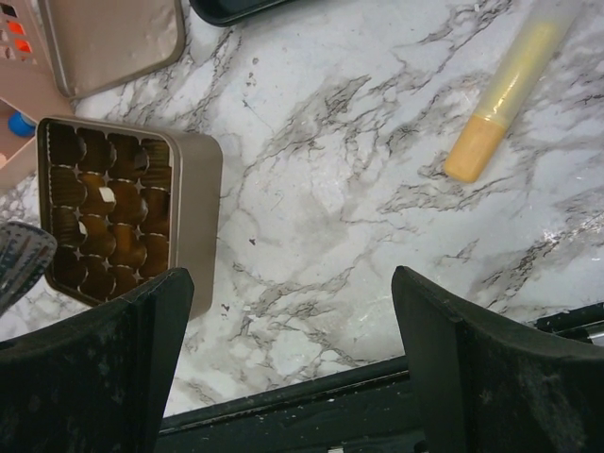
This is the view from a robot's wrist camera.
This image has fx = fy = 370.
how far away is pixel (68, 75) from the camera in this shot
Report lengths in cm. The depth is 41.0 centimeters.
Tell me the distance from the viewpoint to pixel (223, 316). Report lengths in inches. Roughly 14.8 inches from the viewpoint.
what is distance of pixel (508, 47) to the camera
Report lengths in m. Looks like 0.234 meters.
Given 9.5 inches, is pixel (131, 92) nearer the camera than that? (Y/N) N
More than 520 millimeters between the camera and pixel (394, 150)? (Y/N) N
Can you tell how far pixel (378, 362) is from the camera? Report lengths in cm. It's roughly 31.0 centimeters from the lens.
